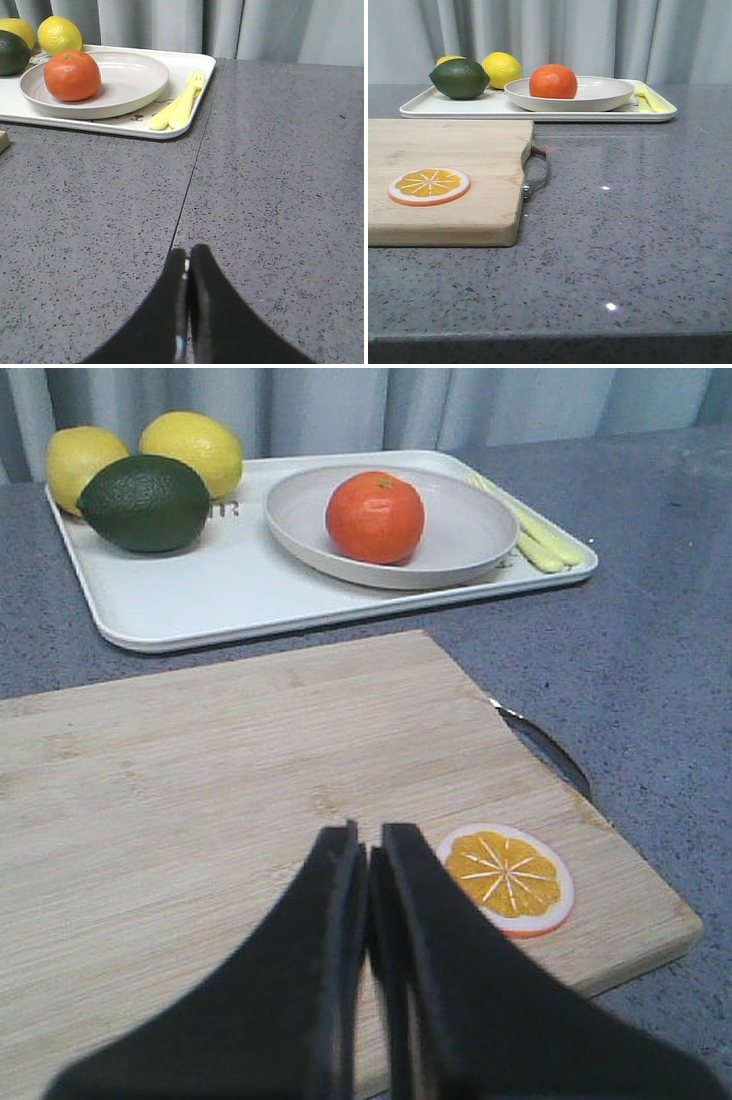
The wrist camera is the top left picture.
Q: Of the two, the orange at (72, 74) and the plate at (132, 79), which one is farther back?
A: the plate
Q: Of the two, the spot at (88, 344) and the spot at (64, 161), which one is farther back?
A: the spot at (64, 161)
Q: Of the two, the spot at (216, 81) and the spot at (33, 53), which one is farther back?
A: the spot at (33, 53)
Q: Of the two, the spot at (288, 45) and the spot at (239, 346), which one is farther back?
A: the spot at (288, 45)
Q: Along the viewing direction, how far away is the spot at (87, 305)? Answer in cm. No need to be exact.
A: 26 centimetres
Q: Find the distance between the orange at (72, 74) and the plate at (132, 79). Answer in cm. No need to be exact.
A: 12 centimetres
